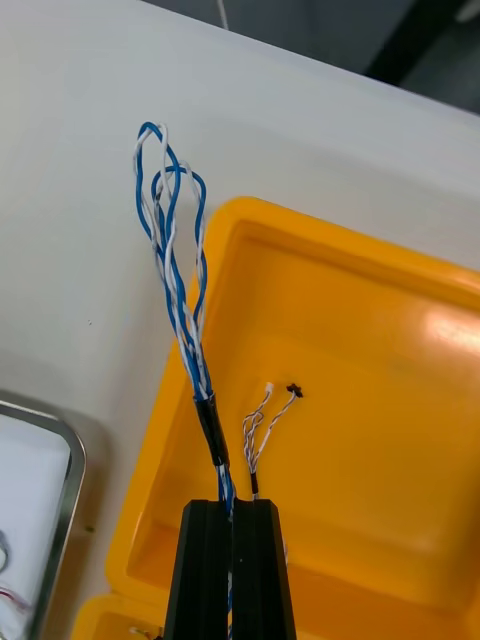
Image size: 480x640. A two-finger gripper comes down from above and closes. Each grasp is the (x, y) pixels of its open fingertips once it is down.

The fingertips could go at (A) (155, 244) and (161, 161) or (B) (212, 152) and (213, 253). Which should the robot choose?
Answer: A

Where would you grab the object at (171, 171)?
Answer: [[151, 138], [165, 257]]

